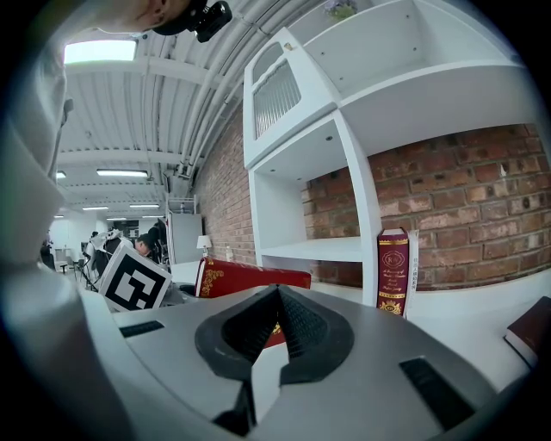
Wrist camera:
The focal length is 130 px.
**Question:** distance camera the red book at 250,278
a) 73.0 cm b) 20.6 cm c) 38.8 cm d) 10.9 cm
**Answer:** b

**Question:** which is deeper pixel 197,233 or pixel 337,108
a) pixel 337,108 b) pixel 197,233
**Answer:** b

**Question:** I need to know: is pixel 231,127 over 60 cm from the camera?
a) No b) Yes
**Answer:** b

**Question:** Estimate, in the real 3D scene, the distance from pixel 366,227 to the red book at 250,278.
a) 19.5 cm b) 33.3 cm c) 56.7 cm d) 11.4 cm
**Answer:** a

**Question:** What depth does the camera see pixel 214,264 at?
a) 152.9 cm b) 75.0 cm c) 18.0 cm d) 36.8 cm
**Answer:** c

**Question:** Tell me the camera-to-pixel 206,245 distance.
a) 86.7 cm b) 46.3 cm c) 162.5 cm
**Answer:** c

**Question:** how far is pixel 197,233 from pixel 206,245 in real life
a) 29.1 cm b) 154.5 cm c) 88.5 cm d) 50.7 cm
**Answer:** d

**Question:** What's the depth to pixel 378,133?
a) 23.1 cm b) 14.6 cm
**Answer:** a

